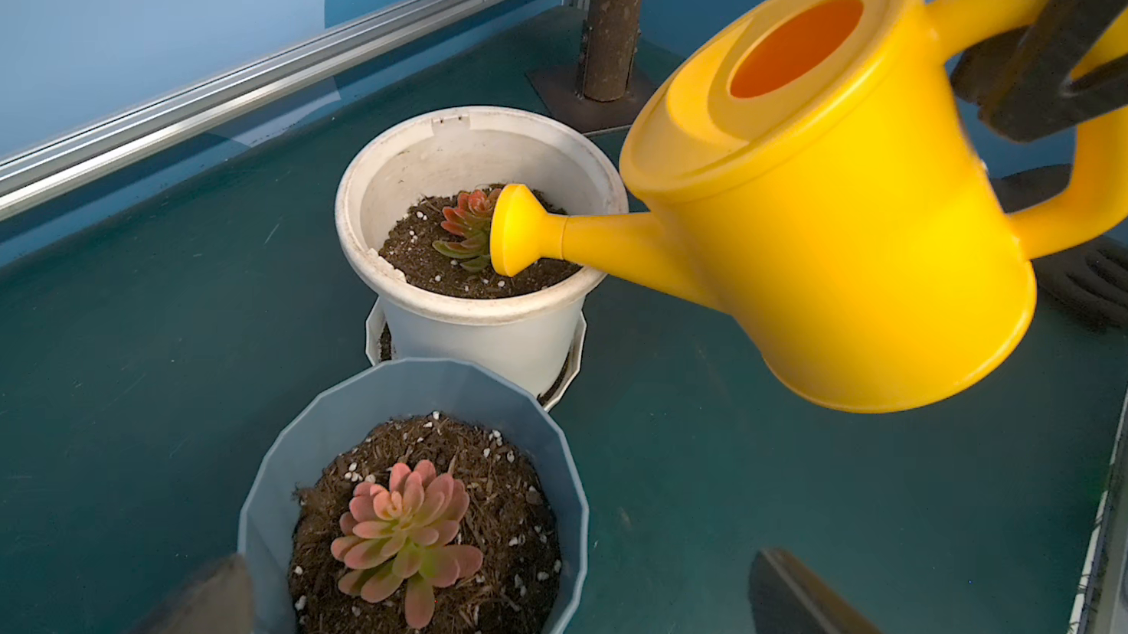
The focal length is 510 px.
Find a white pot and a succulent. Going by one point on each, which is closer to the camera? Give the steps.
White pot: at (458, 148), depth ≈ 34.4 cm
Succulent: at (401, 522), depth ≈ 22.3 cm
Compare the depths: 22.3 < 34.4
Closer to the camera: succulent
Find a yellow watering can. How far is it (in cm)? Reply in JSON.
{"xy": [825, 222], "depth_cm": 15.0}
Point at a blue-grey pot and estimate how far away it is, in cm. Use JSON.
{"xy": [401, 388], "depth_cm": 25.5}
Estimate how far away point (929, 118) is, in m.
0.142
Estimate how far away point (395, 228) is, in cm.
33.9
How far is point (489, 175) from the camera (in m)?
0.362
